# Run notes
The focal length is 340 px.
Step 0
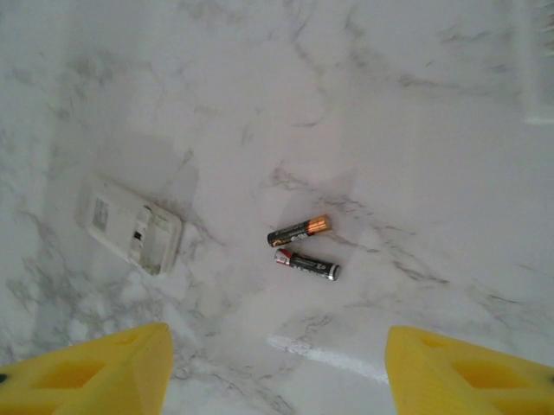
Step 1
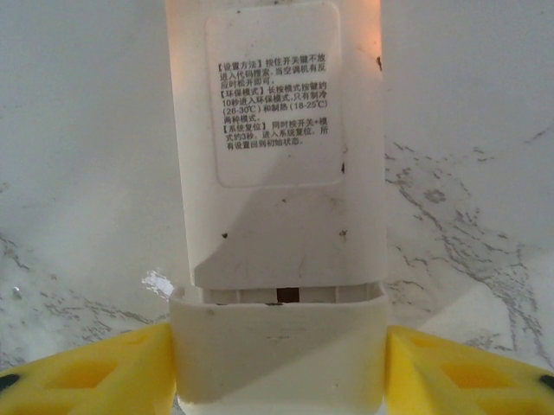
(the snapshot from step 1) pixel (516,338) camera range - 4 in
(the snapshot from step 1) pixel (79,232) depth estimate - 4 in
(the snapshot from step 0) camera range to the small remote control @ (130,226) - 11 in
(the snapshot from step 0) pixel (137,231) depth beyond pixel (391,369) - 7 in
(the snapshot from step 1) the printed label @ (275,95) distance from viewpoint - 3 in
